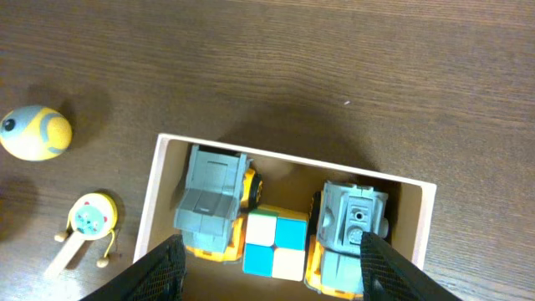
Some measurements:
Query: To check whether a tray fits between them, you run a ruler from the toy truck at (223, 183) toward the yellow ball. Which way in the picture does it point, right or left?
A. left B. right
Result: A
Query: Would the multicoloured puzzle cube at (276, 235) have to shift left in the image to move horizontally toward the yellow ball?
A. no B. yes
Result: B
